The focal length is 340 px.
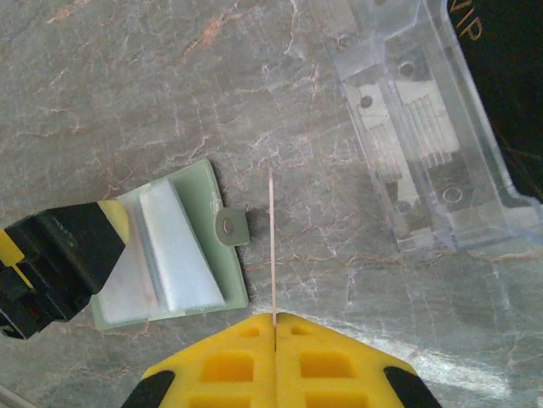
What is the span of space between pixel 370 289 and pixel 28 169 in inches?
13.52

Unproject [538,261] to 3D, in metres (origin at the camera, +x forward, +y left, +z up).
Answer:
(0.159, -0.126, -0.027)

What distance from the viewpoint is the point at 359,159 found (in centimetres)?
19.2

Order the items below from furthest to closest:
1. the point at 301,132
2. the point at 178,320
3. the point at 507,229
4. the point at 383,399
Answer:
the point at 178,320 > the point at 301,132 > the point at 507,229 > the point at 383,399

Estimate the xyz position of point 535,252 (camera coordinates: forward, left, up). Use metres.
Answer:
(0.159, -0.125, -0.023)

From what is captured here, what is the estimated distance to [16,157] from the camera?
0.35 m

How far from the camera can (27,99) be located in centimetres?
33.2

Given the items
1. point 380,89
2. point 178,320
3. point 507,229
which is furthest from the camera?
point 178,320

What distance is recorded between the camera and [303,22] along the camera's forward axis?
20.1 cm

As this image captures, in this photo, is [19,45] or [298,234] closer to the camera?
[298,234]

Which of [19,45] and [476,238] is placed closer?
[476,238]

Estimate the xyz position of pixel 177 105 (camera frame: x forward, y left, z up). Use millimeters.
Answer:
(248, 69, 72)

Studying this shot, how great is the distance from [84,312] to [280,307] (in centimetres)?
20.7

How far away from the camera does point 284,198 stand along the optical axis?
0.708ft

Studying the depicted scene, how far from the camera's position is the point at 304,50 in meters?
0.20

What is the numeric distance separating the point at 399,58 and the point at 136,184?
8.26 inches

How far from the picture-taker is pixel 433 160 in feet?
0.57

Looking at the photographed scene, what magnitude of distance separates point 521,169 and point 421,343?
0.382ft

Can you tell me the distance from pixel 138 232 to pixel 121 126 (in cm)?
8.7

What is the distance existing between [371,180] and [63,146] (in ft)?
0.91

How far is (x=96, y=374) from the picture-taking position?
31.8 centimetres

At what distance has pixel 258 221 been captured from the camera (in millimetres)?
225

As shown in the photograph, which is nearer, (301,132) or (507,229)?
(507,229)
